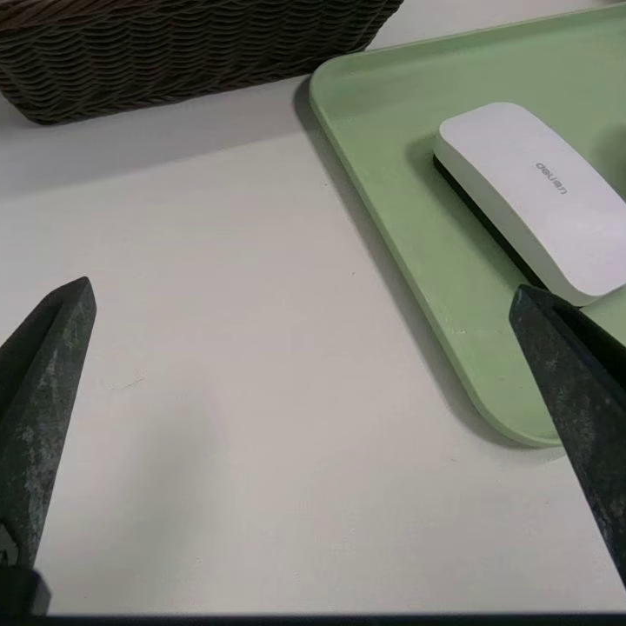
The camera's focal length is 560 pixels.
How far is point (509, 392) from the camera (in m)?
0.269
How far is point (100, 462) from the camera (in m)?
0.247
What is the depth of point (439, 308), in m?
0.289
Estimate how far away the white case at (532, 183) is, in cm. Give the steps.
Actual span ~ 12.8 cm
Endpoints: (471, 111), (621, 287)
Span in pixels = sqrt((621 - 471)**2 + (287 - 111)**2) = 231 px
Distance = focal length * actual span / span in pixels = 560 * 12.8 / 231 = 31.0 cm
